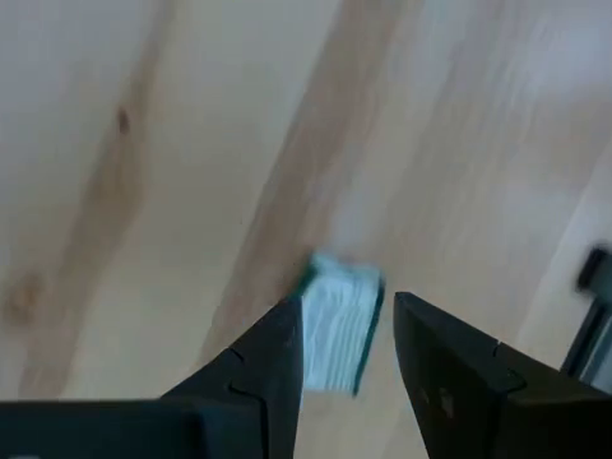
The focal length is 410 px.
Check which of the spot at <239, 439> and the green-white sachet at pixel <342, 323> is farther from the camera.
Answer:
Probably the green-white sachet at pixel <342, 323>.
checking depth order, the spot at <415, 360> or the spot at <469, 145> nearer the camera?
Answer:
The nearer one is the spot at <415, 360>.
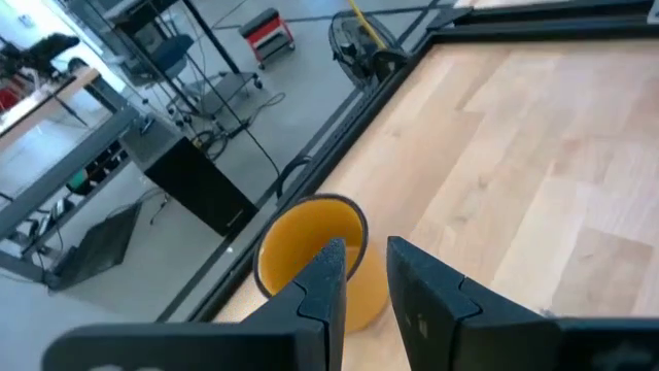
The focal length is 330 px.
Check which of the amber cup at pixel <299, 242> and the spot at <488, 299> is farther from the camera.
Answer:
Probably the amber cup at pixel <299, 242>.
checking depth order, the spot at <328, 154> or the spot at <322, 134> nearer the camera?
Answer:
The nearer one is the spot at <328, 154>.
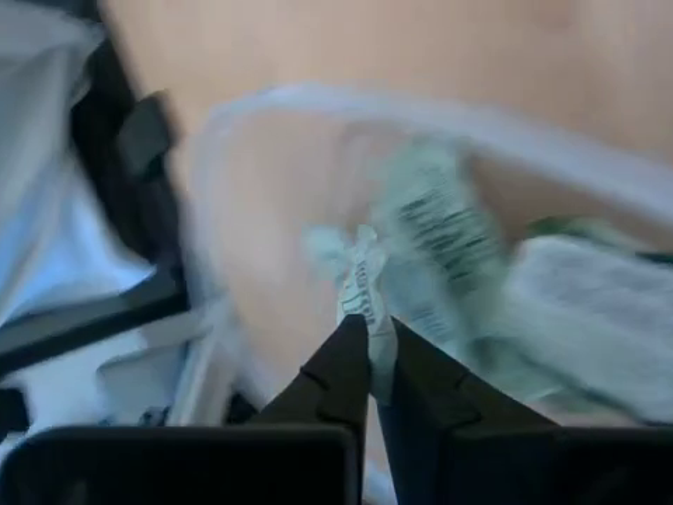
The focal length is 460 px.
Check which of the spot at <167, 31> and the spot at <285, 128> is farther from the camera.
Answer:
Probably the spot at <167, 31>.
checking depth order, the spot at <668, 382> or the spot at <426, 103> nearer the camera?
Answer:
The nearer one is the spot at <668, 382>.
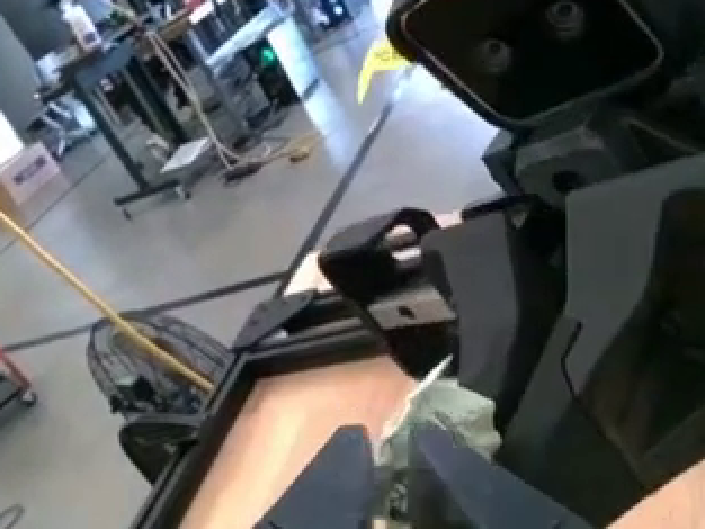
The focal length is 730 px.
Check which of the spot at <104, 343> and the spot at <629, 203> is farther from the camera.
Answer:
Probably the spot at <104, 343>.
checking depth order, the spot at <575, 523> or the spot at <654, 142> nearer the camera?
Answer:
The nearer one is the spot at <575, 523>.
